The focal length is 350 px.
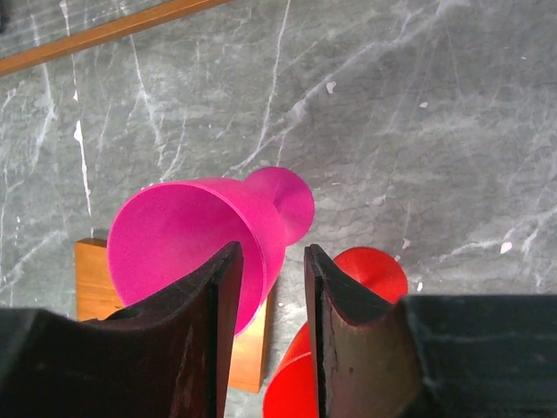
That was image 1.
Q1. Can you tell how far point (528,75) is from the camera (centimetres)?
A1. about 25.3 cm

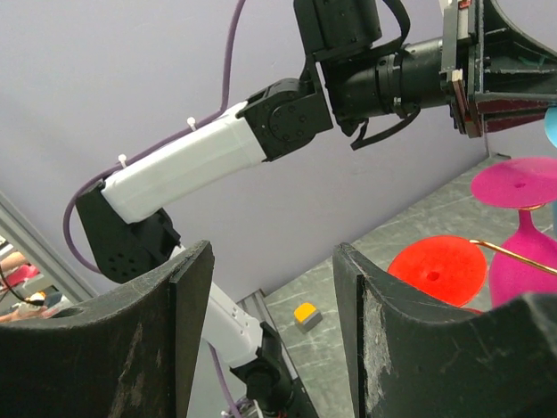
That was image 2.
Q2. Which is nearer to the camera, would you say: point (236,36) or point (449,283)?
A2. point (449,283)

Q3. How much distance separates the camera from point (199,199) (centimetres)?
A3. about 73.9 cm

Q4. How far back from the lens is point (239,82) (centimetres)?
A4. about 68.5 cm

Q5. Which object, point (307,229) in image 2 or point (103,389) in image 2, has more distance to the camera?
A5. point (307,229) in image 2

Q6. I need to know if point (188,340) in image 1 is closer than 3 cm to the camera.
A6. nope

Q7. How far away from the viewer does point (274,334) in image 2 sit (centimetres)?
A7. about 55.8 cm

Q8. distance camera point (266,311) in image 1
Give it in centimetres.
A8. about 32.9 cm

